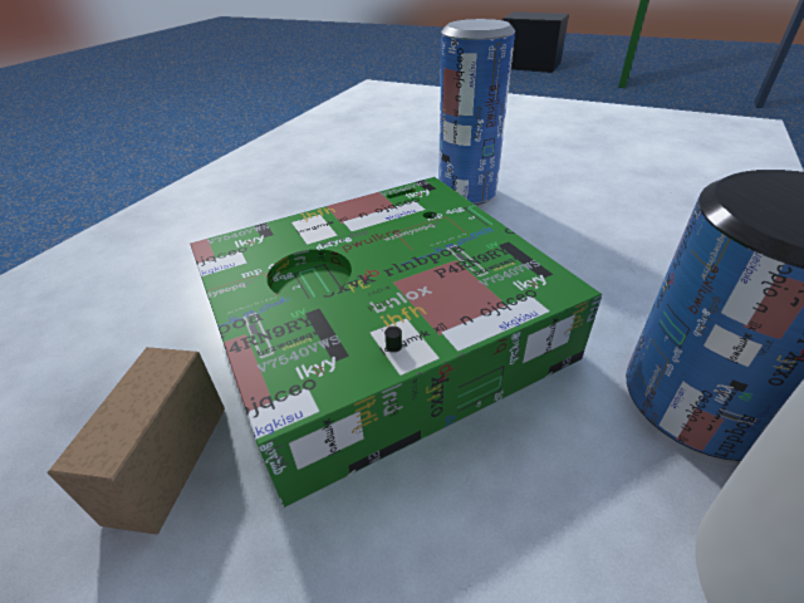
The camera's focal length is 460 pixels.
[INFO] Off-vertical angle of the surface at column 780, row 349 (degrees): 0
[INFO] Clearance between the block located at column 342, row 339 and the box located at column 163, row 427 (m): 0.01
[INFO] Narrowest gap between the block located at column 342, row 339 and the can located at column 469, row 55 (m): 0.05
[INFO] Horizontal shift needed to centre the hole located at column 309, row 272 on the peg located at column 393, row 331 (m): 0.07
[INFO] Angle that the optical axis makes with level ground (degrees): 40
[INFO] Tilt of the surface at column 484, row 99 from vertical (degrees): 0
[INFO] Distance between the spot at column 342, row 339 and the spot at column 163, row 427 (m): 0.08
